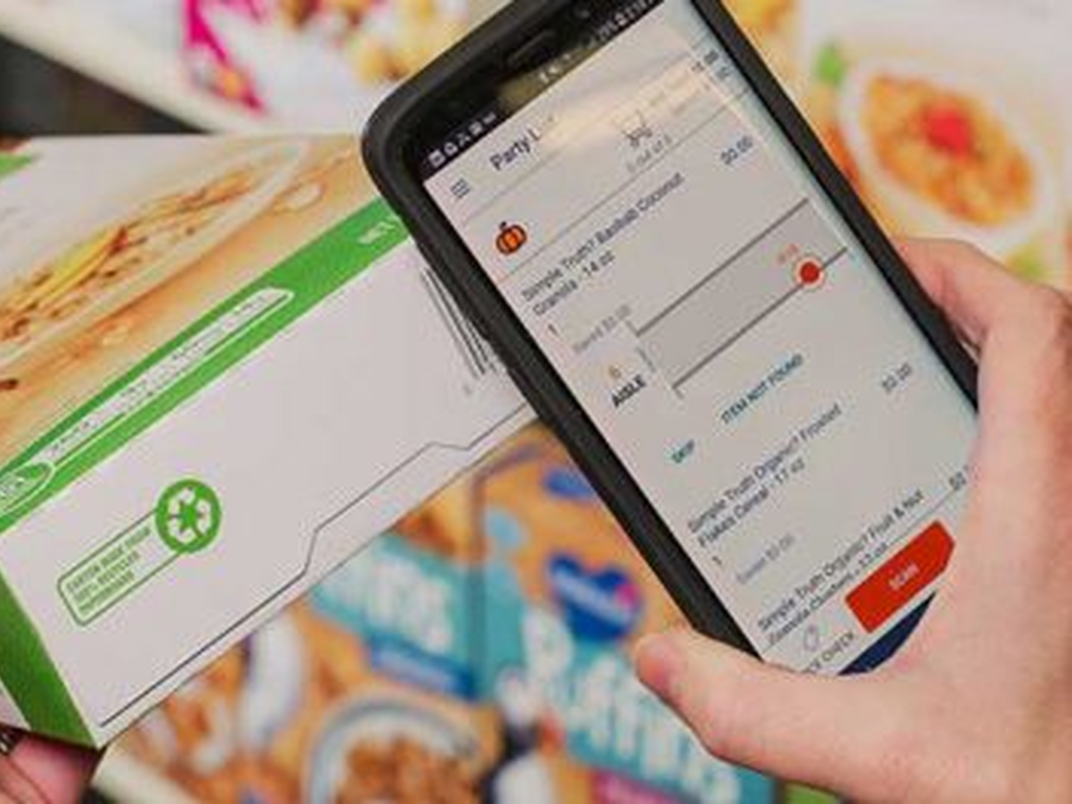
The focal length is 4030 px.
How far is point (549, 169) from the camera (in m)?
0.996
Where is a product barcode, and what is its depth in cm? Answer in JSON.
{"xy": [461, 330], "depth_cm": 101.9}
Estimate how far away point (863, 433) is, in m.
1.024
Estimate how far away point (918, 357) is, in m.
1.032
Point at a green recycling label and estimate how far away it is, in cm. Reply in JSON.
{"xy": [144, 549], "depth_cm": 98.2}
